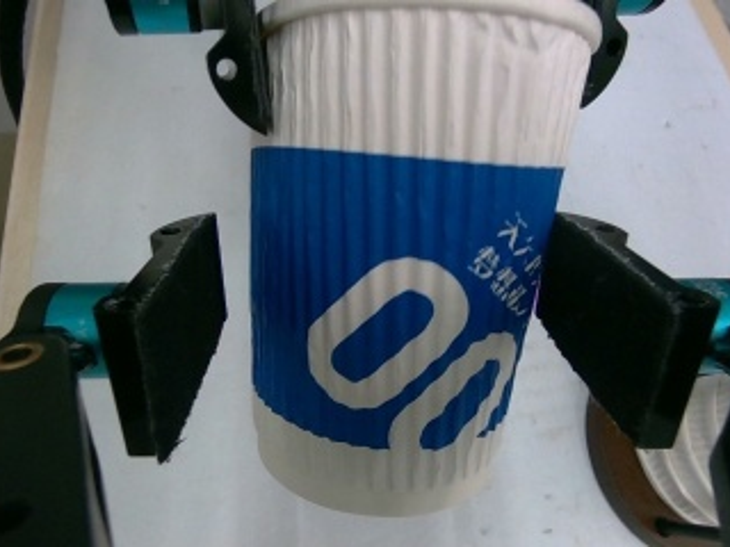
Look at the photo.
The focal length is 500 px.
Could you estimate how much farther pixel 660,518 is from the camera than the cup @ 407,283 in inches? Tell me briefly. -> 6 in, approximately.
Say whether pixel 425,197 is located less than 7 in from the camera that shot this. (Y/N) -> Y
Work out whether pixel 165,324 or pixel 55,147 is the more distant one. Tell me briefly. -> Probably pixel 55,147.
